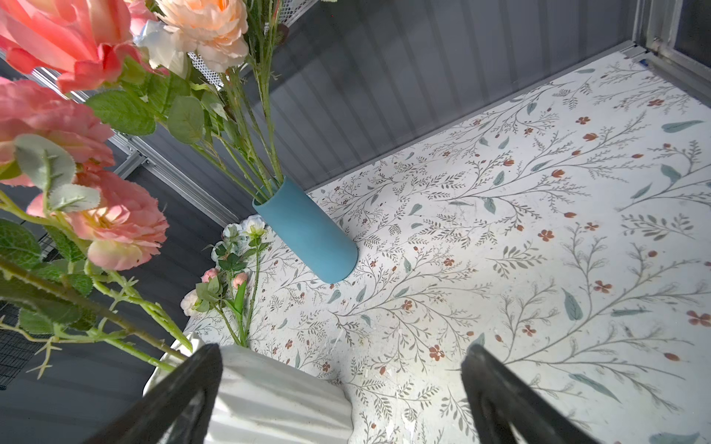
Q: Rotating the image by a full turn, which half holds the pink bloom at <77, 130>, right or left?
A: left
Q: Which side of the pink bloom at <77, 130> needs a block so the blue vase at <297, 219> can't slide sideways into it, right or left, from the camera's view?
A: right
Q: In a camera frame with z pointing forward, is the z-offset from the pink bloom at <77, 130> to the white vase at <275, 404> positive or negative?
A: positive
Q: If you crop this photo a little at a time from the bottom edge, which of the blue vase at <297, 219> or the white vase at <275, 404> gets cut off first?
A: the white vase
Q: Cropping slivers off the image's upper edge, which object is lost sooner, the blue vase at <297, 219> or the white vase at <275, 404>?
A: the blue vase
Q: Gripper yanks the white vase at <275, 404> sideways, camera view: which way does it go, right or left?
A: right
